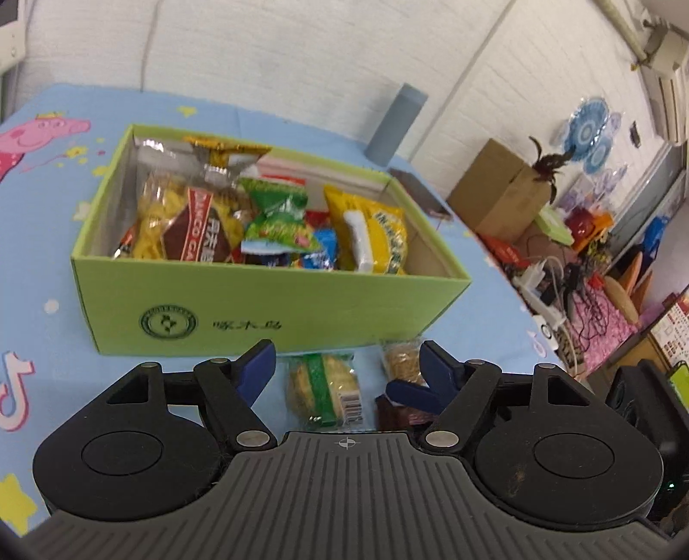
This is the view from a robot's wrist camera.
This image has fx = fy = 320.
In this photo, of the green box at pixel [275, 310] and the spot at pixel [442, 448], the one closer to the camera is the spot at pixel [442, 448].
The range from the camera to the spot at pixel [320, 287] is 19.1 centimetres.
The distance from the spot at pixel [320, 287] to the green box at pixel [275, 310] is 3.2 centimetres.
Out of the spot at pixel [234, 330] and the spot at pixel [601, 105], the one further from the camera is the spot at pixel [601, 105].
